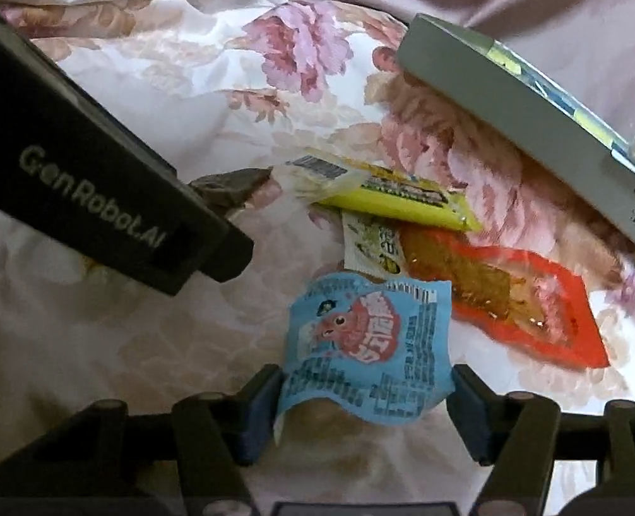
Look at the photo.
Input: Now find how far the point at (256,326) is from the point at (281,128). Measure in millimeters.
Output: 163 mm
Input: dist the point at (282,288) to the point at (365,189) (millimeters)?
Output: 79 mm
Input: Can you tell me which is farther away, the point at (365,189) or the point at (255,326)?
Output: the point at (365,189)
Input: How far does the point at (440,178) lie from the point of view of this shot (millimeters)?
Output: 305 mm
Input: What's the distance to the point at (256,326) from the camera position (millimeters)?
Output: 180 mm
Input: Compared with the point at (282,288), is the point at (281,128) closer to the camera?
Output: no
Input: how about the point at (313,307), is it farther than 300 mm from the camera
Output: no
Input: In three-dimensional space, how far apart are the point at (440,178) and the point at (313,307) (millimeters)?
Output: 182 mm
